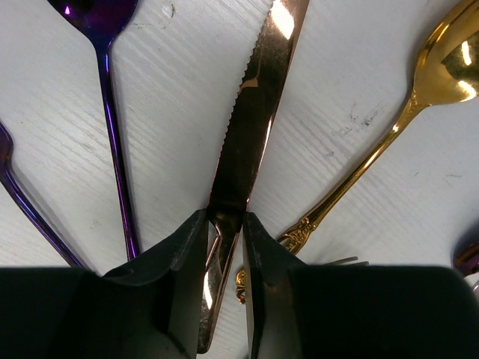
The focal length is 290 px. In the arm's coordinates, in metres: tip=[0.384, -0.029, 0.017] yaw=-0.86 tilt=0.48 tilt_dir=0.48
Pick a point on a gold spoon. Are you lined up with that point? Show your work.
Gold spoon: at (446, 74)
Going straight down, the gripper lands at: (225, 217)
Offset right in the picture ≈ 0.086 m
Offset up in the picture ≈ 0.070 m
Picture right, in the arm's axes = (cos(yaw), sin(yaw)) = (cos(-0.86), sin(-0.86)) = (0.652, -0.758)
Picture up, in the arm's axes = (-sin(yaw), cos(yaw)) = (0.758, 0.652)
Move = offset right · picture right + offset up · picture up = 0.086 · (0.652, -0.758) + 0.070 · (0.758, 0.652) = (0.109, -0.020) m
Target = tip + move = (0.384, -0.029) + (0.109, -0.020) = (0.493, -0.049) m
Distance to move = √(0.109² + (-0.020)²) = 0.111 m
Lined up (within 0.02 m)? 0.111 ≥ 0.02, so no
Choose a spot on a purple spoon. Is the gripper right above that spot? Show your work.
Purple spoon: at (100, 19)
Going straight down, the gripper lands at: (225, 217)
Offset right in the picture ≈ -0.046 m
Offset up in the picture ≈ 0.089 m
Picture right, in the arm's axes = (cos(yaw), sin(yaw)) = (cos(-0.86), sin(-0.86)) = (0.652, -0.758)
Picture up, in the arm's axes = (-sin(yaw), cos(yaw)) = (0.758, 0.652)
Move = offset right · picture right + offset up · picture up = -0.046 · (0.652, -0.758) + 0.089 · (0.758, 0.652) = (0.037, 0.093) m
Target = tip + move = (0.384, -0.029) + (0.037, 0.093) = (0.421, 0.064) m
Distance to move = √(0.037² + 0.093²) = 0.100 m
Lined up (within 0.02 m)? 0.100 ≥ 0.02, so no
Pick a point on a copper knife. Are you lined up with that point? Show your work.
Copper knife: at (260, 91)
Going straight down, the gripper lands at: (225, 217)
Offset right in the picture ≈ 0.014 m
Offset up in the picture ≈ 0.062 m
Picture right, in the arm's axes = (cos(yaw), sin(yaw)) = (cos(-0.86), sin(-0.86)) = (0.652, -0.758)
Picture up, in the arm's axes = (-sin(yaw), cos(yaw)) = (0.758, 0.652)
Move = offset right · picture right + offset up · picture up = 0.014 · (0.652, -0.758) + 0.062 · (0.758, 0.652) = (0.056, 0.030) m
Target = tip + move = (0.384, -0.029) + (0.056, 0.030) = (0.440, 0.001) m
Distance to move = √(0.056² + 0.030²) = 0.064 m
Lined up (within 0.02 m)? 0.064 ≥ 0.02, so no
